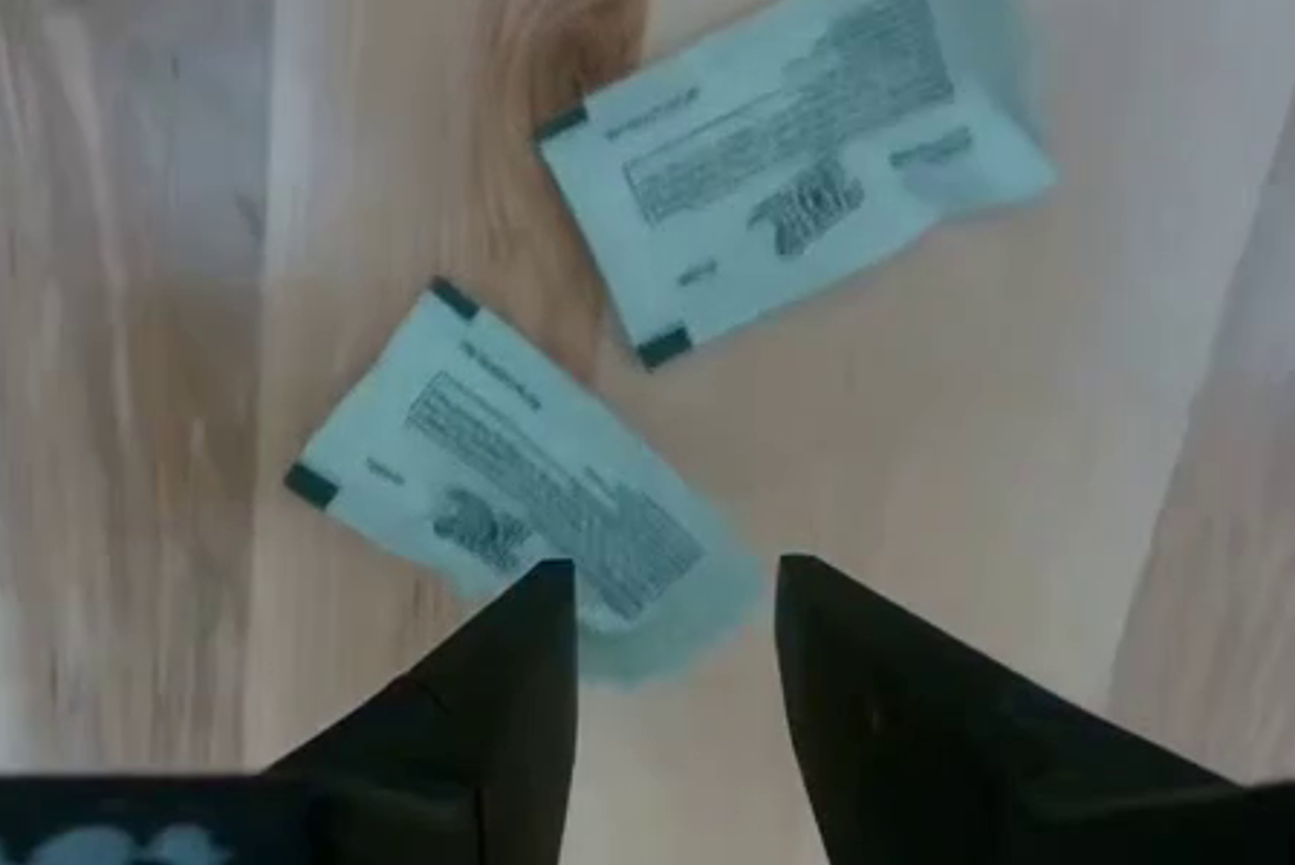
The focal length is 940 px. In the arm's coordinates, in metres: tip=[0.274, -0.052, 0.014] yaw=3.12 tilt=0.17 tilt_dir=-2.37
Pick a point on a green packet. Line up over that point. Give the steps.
Green packet: pixel (773, 157)
Where the gripper would land: (666, 556)
Offset right in the image ≈ 0.013 m
Offset up in the image ≈ 0.050 m
Image right, in the arm's axes = (cos(yaw), sin(yaw)) = (cos(3.12), sin(3.12)) = (-1.000, 0.022)
Image up, in the arm's axes = (-sin(yaw), cos(yaw)) = (-0.022, -1.000)
Move = offset right × image right + offset up × image up = 0.013 × (-1.000, 0.022) + 0.050 × (-0.022, -1.000) = (-0.014, -0.050) m
Goal = tip + move = (0.274, -0.052) + (-0.014, -0.050) = (0.260, -0.102) m
Distance to move = √((-0.014)² + (-0.050)²) = 0.052 m
Lined up already (within 0.02 m)? 0.052 ≥ 0.02, so no
